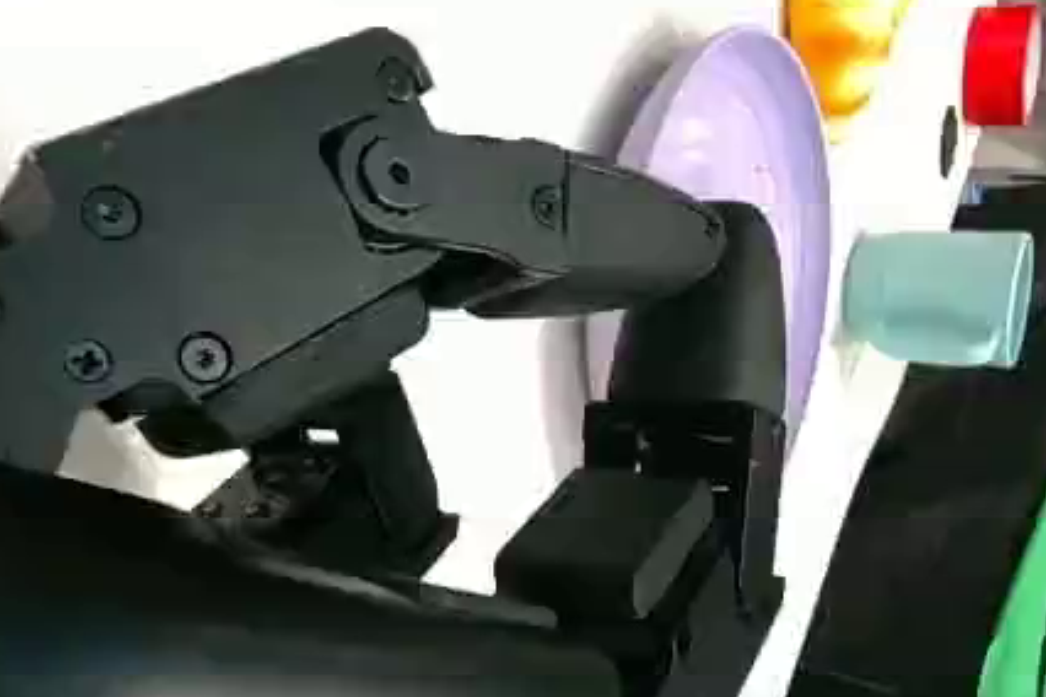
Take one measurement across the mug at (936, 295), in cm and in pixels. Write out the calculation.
Real size: about 7.8 cm
Edges: (936, 231), (936, 366)
Size in pixels = 366 - 231 = 135 px
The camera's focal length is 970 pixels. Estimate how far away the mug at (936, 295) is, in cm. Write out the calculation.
Depth = focal length * real size / size in pixels = 970 * 7.8 / 135 = 56.0 cm
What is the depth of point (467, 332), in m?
0.276
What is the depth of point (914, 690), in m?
0.882
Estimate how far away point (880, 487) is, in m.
1.003
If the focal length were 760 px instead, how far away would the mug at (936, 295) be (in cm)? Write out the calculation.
Depth = focal length * real size / size in pixels = 760 * 7.8 / 135 = 43.9 cm
